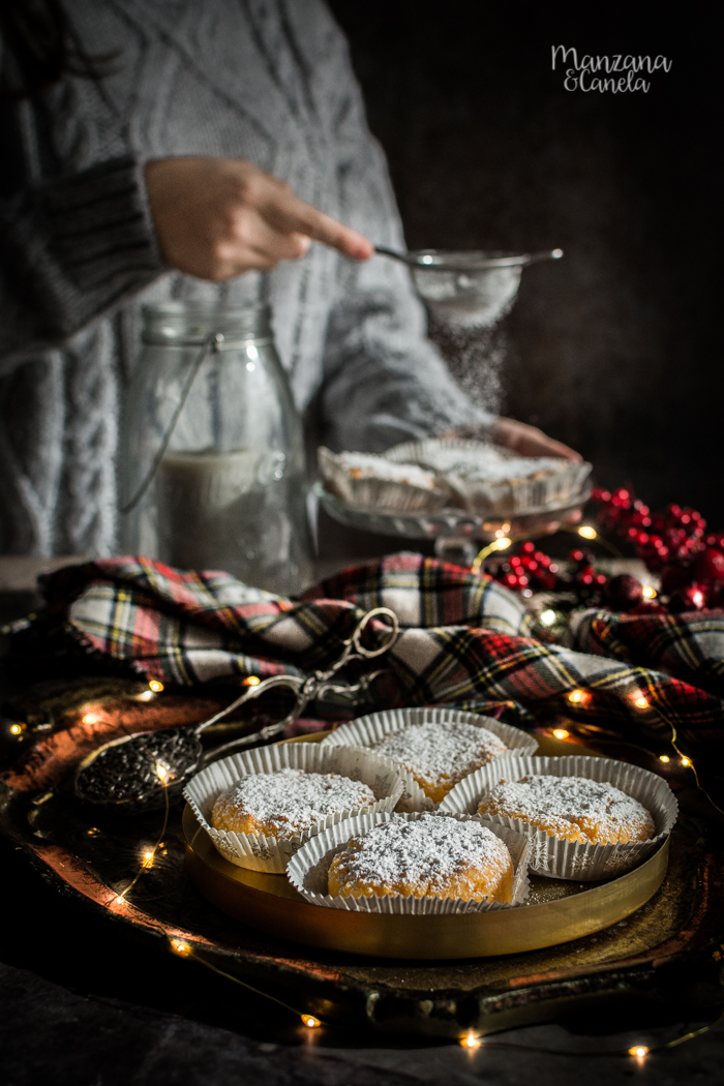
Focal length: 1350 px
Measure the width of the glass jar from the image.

Edge to edge, the glass jar spans 119 millimeters.

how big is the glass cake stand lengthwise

Based on the photo, the length of the glass cake stand is estimated at 162 millimeters.

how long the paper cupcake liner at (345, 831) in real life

Tip to tip, the paper cupcake liner at (345, 831) measures about 94 millimeters.

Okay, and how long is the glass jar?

The estimated length of the glass jar is 182 millimeters.

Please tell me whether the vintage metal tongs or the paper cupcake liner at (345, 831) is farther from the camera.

Of the vintage metal tongs and the paper cupcake liner at (345, 831), the more remote from the camera is the vintage metal tongs.

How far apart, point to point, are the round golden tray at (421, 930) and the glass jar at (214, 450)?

From the round golden tray at (421, 930) to the glass jar at (214, 450) it is 437 millimeters.

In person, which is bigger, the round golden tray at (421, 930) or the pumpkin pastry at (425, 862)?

In the comparison of the round golden tray at (421, 930) and the pumpkin pastry at (425, 862), the larger is the round golden tray.

